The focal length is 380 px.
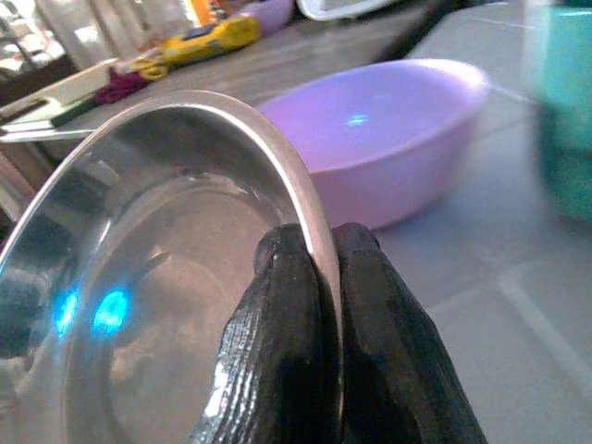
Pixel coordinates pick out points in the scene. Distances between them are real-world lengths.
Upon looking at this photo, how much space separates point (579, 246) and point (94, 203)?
0.200 meters

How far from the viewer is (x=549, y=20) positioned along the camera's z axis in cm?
12.4

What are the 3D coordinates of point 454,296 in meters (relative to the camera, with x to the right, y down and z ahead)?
(0.062, 0.031, 0.147)

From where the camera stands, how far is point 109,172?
5.96 inches

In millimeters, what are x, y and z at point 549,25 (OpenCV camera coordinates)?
(84, -64, 124)

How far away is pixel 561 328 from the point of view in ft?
0.404

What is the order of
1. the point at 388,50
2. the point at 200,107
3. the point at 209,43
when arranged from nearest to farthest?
the point at 200,107
the point at 388,50
the point at 209,43

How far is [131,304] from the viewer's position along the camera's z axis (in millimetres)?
160

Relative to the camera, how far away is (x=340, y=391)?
0.066 metres

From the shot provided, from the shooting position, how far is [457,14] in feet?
1.786

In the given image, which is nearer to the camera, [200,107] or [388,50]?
[200,107]

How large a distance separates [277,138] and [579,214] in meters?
0.127

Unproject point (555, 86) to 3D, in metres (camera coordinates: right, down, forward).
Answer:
(0.090, -0.045, 0.129)

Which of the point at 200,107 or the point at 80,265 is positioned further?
the point at 80,265

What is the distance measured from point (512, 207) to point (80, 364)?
20.8cm

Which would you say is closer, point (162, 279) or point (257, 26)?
point (162, 279)

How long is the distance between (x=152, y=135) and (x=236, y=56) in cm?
76.8

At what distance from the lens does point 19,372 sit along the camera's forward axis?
0.152 m

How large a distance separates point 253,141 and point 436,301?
0.324ft

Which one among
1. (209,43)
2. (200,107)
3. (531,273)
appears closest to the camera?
(200,107)

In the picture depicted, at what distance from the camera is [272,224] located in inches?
4.92

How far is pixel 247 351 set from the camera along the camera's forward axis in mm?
58

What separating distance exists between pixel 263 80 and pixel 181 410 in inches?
20.66
